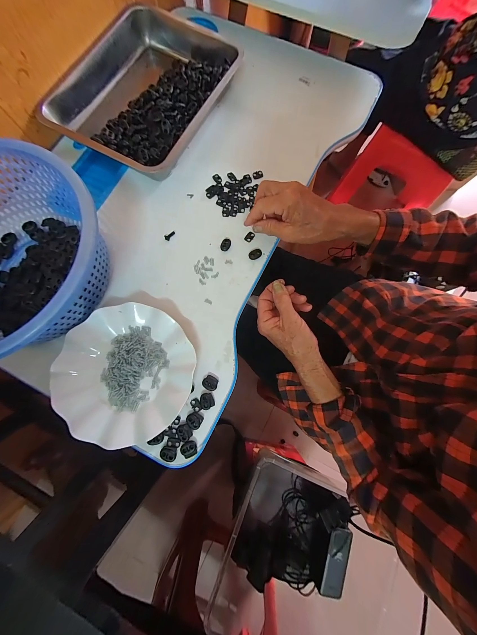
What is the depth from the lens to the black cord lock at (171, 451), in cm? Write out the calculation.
Opposite edges: (175, 437), (165, 461)
True span across the view ≈ 3.5 cm
Apparent span = √((175 - 165)² + (461 - 437)²) = 26 px
Focal length ≈ 220 px
Distance from the camera = focal length × true span / apparent span = 220 × 3.5 / 26 = 29.6 cm
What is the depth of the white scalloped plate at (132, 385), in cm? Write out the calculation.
Opposite edges: (122, 303), (122, 448)
True span across the view ≈ 20.2 cm
Apparent span = 448 - 303 = 145 px
Distance from the camera = focal length × true span / apparent span = 220 × 20.2 / 145 = 30.6 cm
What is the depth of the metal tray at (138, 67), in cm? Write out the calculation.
Opposite edges: (186, 20), (100, 152)
True span across the view ≈ 28.1 cm
Apparent span = √((186 - 100)² + (152 - 20)²) = 158 px
Distance from the camera = focal length × true span / apparent span = 220 × 28.1 / 158 = 39.1 cm
